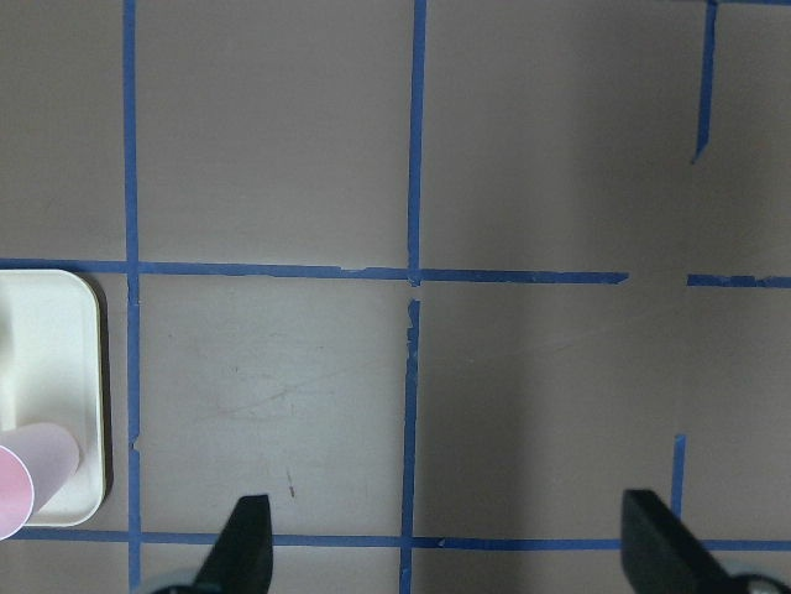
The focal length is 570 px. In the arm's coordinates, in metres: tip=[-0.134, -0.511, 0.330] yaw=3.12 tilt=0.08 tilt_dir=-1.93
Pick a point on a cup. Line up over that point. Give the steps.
Cup: at (40, 452)
Spot straight below the gripper: (406, 350)
Gap right in the picture ≈ -0.288 m
Gap up in the picture ≈ -0.066 m
Picture right, in the arm's axes = (cos(yaw), sin(yaw)) = (cos(3.12), sin(3.12)) = (-1.000, 0.022)
Picture up, in the arm's axes = (-sin(yaw), cos(yaw)) = (-0.022, -1.000)
Move = gap right × picture right + gap up × picture up = -0.288 × (-1.000, 0.022) + (-0.066) × (-0.022, -1.000) = (0.289, 0.060) m
Goal = tip + move = (-0.134, -0.511) + (0.289, 0.060) = (0.155, -0.451) m
Length of the move = √(0.289² + 0.060²) = 0.295 m
Lined up to begin with (within 0.02 m)? 0.295 ≥ 0.02, so no
